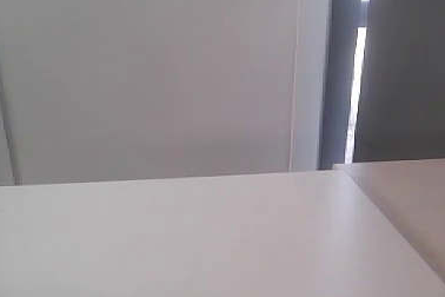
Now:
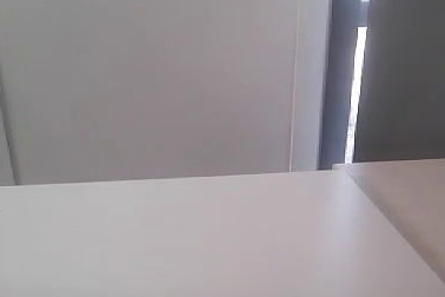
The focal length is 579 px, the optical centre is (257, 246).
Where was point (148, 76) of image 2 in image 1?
[148, 75]
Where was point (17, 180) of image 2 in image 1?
[17, 180]
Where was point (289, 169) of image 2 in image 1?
[289, 169]
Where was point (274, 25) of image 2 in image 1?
[274, 24]
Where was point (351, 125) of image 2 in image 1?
[351, 125]
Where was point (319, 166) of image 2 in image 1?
[319, 166]
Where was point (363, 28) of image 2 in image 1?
[363, 28]
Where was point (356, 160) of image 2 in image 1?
[356, 160]
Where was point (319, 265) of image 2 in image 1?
[319, 266]
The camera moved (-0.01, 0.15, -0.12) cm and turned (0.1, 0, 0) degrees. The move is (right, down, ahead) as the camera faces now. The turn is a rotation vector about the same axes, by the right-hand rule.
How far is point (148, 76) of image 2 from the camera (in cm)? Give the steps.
In image 1: (148, 75)
Lens distortion: small
Corrected for the turn = (148, 75) rotated by (-0.1, 0, 0) degrees = (148, 76)
Disparity in x = 148 - 148 = 0 px, too small to triangulate
Depth by eye ≈ 97.1 cm
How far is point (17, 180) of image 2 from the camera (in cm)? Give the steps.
In image 1: (17, 180)
Lens distortion: small
Corrected for the turn = (17, 180) rotated by (-0.1, 0, 0) degrees = (17, 181)
Disparity in y = 181 - 180 = 1 px, too small to triangulate
Depth by eye ≈ 100.8 cm
